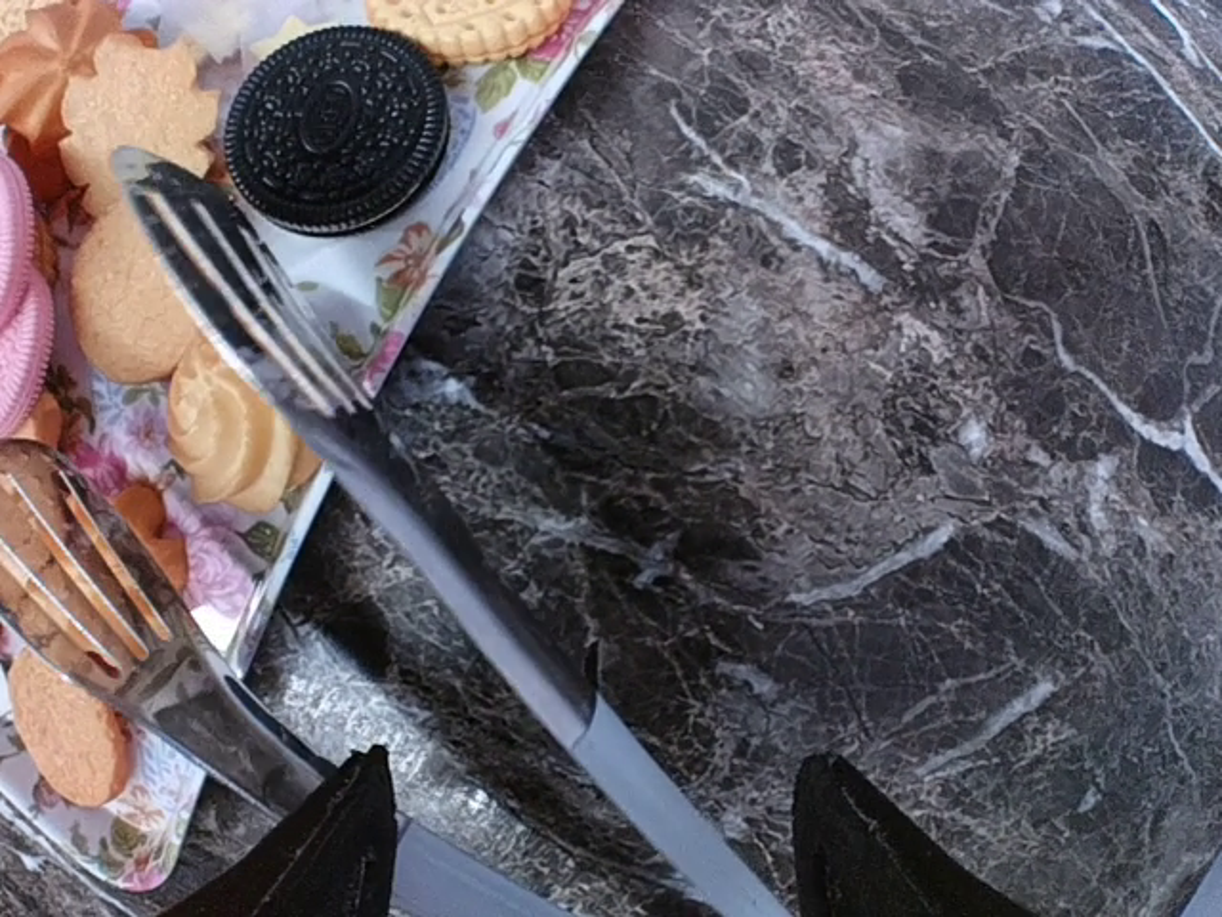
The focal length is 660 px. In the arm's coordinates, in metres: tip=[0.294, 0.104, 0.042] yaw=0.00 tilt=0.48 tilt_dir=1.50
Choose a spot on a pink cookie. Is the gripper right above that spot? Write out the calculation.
Pink cookie: pixel (27, 339)
Going straight down, the gripper lands at: (595, 791)
Gap right in the image ~ -0.118 m
Gap up in the image ~ 0.078 m
Image right, in the arm's axes = (cos(yaw), sin(yaw)) = (cos(0.00), sin(0.00)) = (1.000, 0.000)
Image up, in the arm's axes = (-sin(yaw), cos(yaw)) = (0.000, 1.000)
Move = gap right * image right + gap up * image up = -0.118 * (1.000, 0.000) + 0.078 * (0.000, 1.000) = (-0.118, 0.078) m
New position = tip + move = (0.294, 0.104) + (-0.118, 0.078) = (0.176, 0.182) m
Length of the move = sqrt((-0.118)**2 + 0.078**2) = 0.141 m
Lined up (within 0.02 m)? 0.141 >= 0.02, so no
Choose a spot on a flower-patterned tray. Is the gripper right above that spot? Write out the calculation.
Flower-patterned tray: pixel (384, 272)
Going straight down, the gripper lands at: (595, 791)
Gap right in the image ~ -0.041 m
Gap up in the image ~ 0.091 m
Image right, in the arm's axes = (cos(yaw), sin(yaw)) = (cos(0.00), sin(0.00)) = (1.000, 0.000)
Image up, in the arm's axes = (-sin(yaw), cos(yaw)) = (0.000, 1.000)
Move = gap right * image right + gap up * image up = -0.041 * (1.000, 0.000) + 0.091 * (0.000, 1.000) = (-0.041, 0.091) m
New position = tip + move = (0.294, 0.104) + (-0.041, 0.091) = (0.253, 0.195) m
Length of the move = sqrt((-0.041)**2 + 0.091**2) = 0.100 m
Lined up (within 0.02 m)? 0.100 >= 0.02, so no
